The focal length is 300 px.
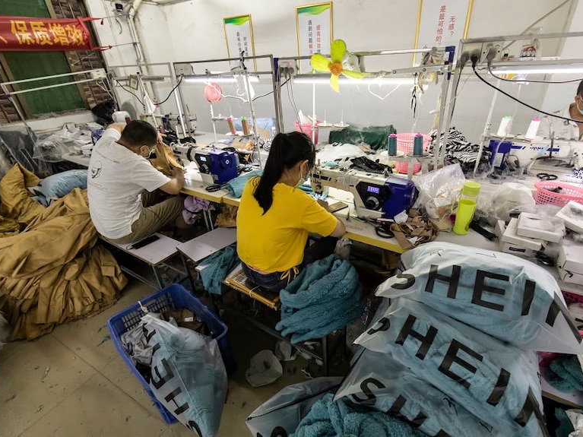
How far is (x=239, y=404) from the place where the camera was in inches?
75.4

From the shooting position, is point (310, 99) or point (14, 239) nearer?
point (14, 239)

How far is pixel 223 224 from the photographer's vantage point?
269cm

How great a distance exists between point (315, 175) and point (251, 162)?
115cm

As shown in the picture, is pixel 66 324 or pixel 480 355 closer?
pixel 480 355

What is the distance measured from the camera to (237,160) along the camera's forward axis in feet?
8.53

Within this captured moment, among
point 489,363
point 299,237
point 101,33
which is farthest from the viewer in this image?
point 101,33

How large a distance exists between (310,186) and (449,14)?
315 centimetres

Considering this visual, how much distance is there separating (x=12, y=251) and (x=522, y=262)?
336 cm

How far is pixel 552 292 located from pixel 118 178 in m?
2.69

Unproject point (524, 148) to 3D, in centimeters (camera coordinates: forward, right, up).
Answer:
(216, 177, 53)

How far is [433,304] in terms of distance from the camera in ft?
3.74

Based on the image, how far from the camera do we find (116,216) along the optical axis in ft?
8.13

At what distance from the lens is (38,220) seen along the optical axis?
9.36 feet

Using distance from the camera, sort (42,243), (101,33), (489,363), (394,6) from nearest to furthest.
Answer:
(489,363), (42,243), (394,6), (101,33)

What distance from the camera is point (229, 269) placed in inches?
86.3

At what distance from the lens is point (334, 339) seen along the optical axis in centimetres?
224

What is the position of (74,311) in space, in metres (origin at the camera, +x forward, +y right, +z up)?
(2.64, -1.87, -0.81)

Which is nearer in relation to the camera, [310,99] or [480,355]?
[480,355]

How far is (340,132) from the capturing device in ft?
11.9

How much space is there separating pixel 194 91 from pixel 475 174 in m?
5.82

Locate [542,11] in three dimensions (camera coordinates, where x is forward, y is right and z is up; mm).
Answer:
(3146, 2784, 2302)

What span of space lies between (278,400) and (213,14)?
239 inches
